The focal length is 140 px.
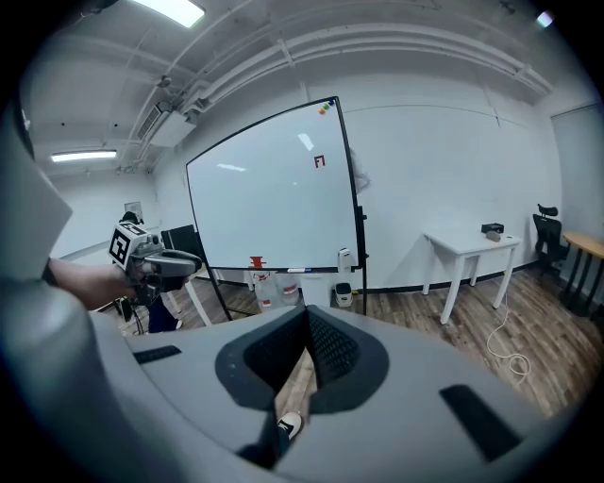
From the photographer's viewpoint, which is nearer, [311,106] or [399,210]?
[311,106]

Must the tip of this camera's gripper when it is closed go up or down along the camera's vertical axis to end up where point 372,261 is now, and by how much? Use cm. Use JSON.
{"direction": "down", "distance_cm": 22.6}

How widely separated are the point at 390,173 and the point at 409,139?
17.97 inches

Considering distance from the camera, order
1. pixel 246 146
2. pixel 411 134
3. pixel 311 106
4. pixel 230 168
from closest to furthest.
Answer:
pixel 311 106, pixel 246 146, pixel 230 168, pixel 411 134

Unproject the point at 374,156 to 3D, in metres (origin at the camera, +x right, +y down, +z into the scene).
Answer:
(0.739, -0.879, 1.309)

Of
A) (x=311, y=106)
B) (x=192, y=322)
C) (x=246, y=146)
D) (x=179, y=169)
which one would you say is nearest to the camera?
(x=311, y=106)

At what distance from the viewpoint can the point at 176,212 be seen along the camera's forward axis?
8.359ft

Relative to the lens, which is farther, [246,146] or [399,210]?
[399,210]

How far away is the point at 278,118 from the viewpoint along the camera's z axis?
0.64 meters

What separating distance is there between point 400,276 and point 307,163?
1.70m

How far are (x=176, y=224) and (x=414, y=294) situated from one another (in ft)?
15.27

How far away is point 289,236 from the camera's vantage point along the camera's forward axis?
806 millimetres

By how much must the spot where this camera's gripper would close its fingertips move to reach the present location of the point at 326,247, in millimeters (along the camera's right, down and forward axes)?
(122, -4, 655)

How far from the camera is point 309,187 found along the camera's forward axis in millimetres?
704

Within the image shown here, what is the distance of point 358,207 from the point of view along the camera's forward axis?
0.66 meters

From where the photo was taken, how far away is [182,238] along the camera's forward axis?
151.9cm

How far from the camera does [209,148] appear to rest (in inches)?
32.12

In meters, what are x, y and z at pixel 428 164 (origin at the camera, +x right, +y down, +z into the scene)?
(1.335, -0.797, 1.142)

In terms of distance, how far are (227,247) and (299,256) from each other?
0.56m

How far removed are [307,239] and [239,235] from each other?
0.48 meters

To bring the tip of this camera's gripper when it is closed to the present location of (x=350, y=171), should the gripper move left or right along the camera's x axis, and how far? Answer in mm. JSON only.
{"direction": "right", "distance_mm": 226}

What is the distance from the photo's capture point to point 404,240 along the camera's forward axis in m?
1.43

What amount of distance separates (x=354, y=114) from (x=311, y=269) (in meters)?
1.68

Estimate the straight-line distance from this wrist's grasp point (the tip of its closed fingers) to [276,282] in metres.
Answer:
1.74

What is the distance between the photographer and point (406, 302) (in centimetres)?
139.5

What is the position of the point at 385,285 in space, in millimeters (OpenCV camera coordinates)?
(1030, 599, 1631)

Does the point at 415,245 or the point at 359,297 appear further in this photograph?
the point at 359,297
